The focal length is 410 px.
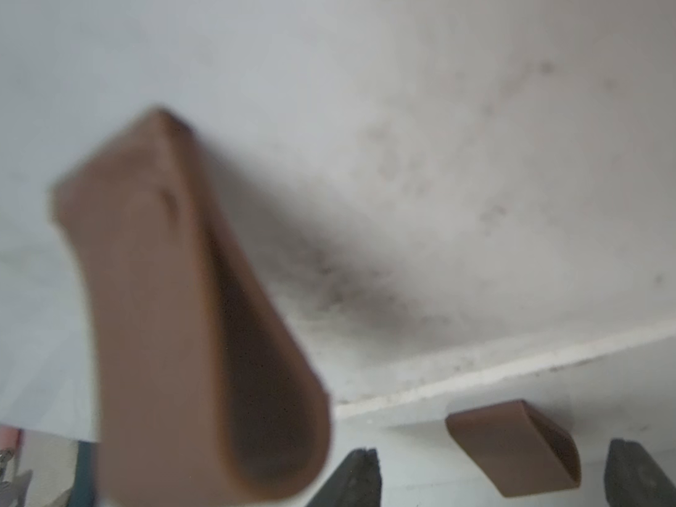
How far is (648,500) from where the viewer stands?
6.0cm

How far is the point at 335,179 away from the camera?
0.058 metres

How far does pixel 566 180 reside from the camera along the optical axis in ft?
0.157

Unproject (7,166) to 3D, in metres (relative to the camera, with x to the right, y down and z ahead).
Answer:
(-0.044, -0.012, 0.074)

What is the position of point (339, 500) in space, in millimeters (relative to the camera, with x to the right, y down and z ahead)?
(1, 40, 78)

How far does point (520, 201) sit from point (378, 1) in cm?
2.9

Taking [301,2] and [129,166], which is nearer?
[301,2]

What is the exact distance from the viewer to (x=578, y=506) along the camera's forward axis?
4.29 inches

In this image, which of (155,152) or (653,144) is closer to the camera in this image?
(653,144)

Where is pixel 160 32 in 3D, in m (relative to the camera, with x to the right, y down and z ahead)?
(-0.019, -0.023, 0.053)

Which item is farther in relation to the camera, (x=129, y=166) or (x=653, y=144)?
(x=129, y=166)

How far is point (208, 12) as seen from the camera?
1.94 inches

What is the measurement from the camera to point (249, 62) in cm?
5.1

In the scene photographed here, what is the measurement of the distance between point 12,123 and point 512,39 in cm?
6.5

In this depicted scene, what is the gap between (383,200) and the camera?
0.059 meters

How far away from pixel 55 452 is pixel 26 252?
332mm

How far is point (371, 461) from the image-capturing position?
0.091 m

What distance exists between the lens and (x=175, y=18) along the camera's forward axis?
0.167 feet
